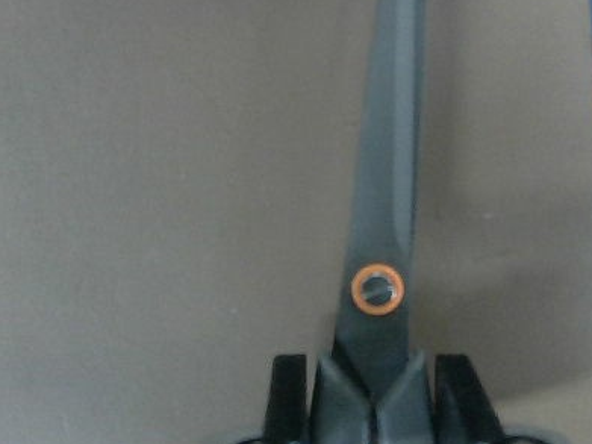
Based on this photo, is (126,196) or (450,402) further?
(126,196)

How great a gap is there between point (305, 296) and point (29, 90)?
0.078 meters

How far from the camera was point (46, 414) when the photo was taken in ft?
0.573

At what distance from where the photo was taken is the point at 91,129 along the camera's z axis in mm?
158

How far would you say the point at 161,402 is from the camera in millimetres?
173

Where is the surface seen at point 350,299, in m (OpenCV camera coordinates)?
(0.011, 0.016, 0.147)

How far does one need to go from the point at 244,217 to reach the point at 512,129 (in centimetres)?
6.4

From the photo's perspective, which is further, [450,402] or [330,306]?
[330,306]

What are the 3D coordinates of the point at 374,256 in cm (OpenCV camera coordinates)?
(1.6, 0.7, 14.6)

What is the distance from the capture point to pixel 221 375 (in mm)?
171

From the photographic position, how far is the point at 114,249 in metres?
0.164

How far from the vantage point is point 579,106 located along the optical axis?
0.499ft

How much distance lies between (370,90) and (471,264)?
48 millimetres

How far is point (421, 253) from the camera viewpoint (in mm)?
162

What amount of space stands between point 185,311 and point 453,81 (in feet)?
0.267

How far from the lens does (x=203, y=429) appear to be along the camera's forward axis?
6.85 inches

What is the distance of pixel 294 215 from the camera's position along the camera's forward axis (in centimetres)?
16.1

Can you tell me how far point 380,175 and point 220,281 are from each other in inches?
1.85

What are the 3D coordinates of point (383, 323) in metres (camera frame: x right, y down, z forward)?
(0.018, 0.021, 0.147)

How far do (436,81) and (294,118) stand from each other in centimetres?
3.3

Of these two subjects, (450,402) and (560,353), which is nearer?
(450,402)
